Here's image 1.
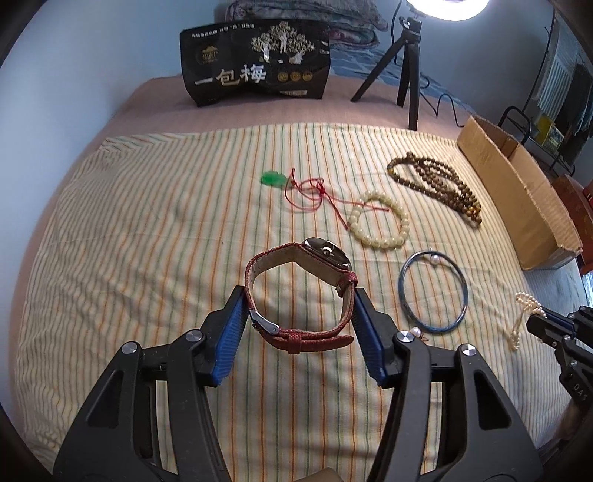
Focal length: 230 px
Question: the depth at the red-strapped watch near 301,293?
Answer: roughly 0.149 meters

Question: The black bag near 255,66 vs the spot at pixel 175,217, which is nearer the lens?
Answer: the spot at pixel 175,217

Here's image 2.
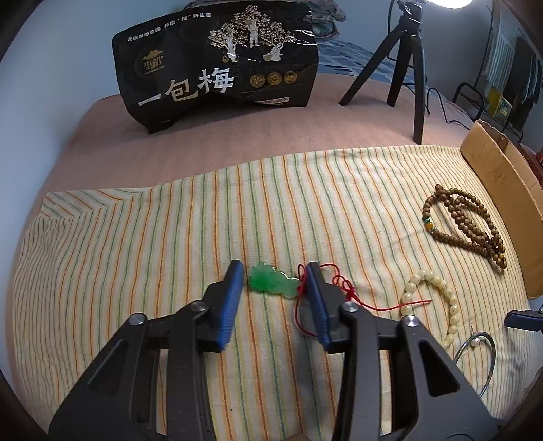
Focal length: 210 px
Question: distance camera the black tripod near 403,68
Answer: roughly 0.211 meters

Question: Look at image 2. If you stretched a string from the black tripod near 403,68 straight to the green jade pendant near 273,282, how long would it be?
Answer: roughly 0.341 meters

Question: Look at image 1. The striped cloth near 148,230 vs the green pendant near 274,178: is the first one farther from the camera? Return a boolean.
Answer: false

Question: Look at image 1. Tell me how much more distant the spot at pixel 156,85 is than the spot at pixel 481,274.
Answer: roughly 0.193 meters

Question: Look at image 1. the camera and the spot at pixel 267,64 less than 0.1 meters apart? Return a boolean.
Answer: false

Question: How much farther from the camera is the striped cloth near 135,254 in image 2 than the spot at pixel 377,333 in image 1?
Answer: 0.040 meters

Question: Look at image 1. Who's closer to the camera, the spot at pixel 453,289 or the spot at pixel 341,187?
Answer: the spot at pixel 453,289

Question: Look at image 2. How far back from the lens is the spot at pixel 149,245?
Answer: roughly 0.122 meters

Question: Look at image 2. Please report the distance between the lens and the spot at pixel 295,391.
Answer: roughly 0.077 meters

